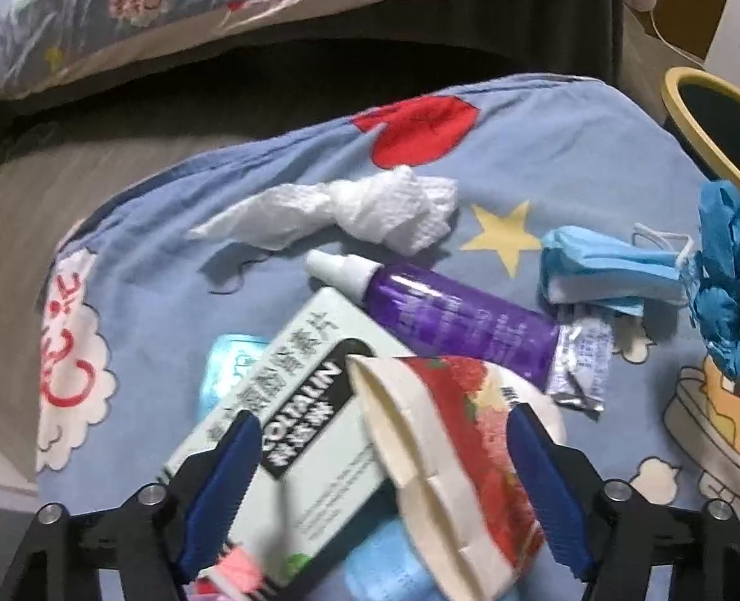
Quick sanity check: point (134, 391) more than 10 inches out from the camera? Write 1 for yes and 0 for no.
0
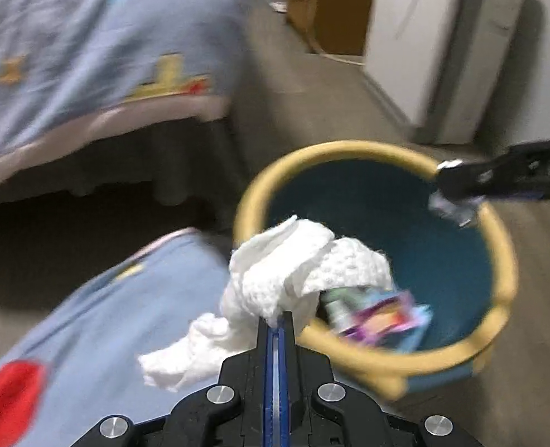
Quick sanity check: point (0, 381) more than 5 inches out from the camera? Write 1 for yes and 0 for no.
1
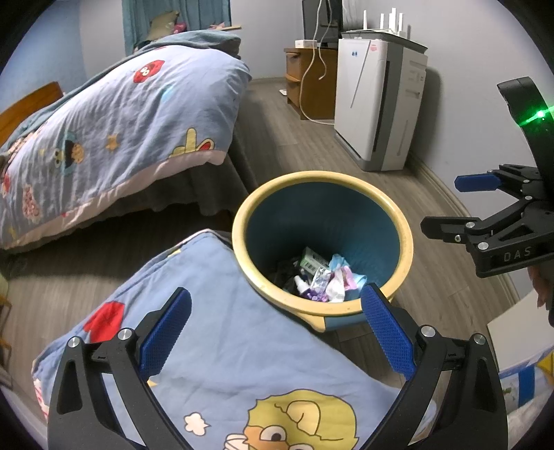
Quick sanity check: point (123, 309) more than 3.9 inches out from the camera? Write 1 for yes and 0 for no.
1
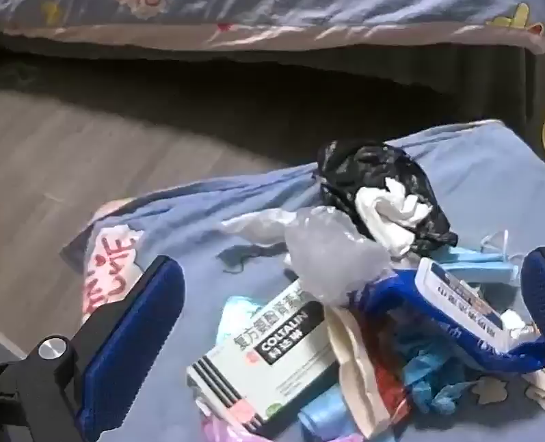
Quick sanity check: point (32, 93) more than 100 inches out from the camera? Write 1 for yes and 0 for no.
0
